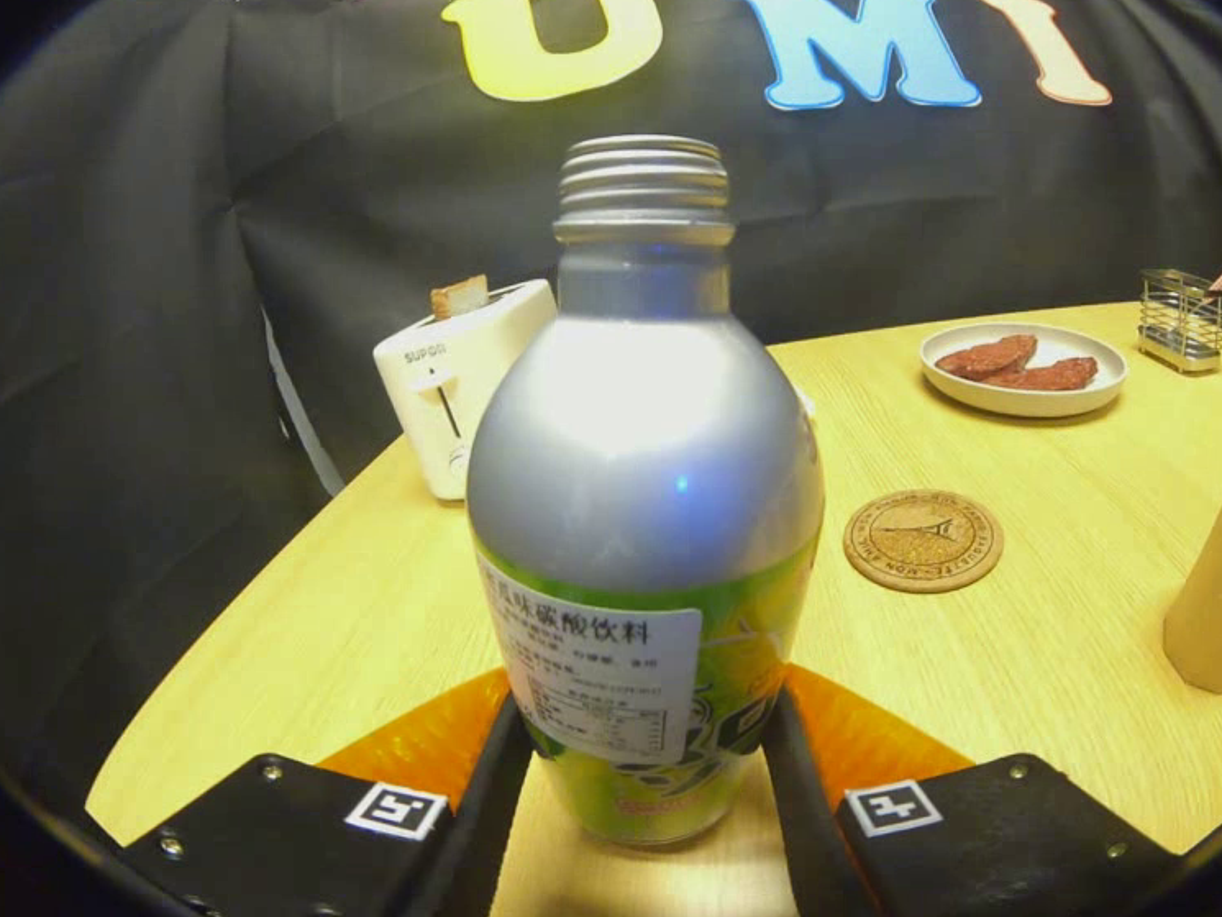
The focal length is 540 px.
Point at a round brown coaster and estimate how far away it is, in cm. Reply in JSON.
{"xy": [922, 535], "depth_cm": 25.8}
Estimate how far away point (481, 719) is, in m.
0.109
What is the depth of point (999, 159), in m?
0.533
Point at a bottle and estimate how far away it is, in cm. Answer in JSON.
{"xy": [645, 478], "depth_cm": 7.3}
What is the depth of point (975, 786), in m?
0.062
